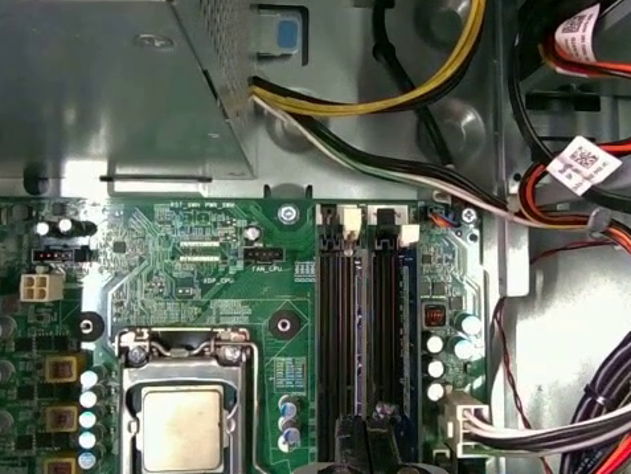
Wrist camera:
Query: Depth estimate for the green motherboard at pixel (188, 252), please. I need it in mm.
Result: 206 mm, roughly.
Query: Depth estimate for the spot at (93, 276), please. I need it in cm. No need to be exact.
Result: Somewhere near 20 cm.
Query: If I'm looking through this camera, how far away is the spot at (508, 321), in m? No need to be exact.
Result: 0.22 m.
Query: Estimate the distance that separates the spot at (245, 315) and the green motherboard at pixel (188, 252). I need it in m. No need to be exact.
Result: Estimated: 0.03 m.
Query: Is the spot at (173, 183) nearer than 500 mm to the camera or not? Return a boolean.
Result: true
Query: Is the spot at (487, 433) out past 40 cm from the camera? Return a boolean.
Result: false
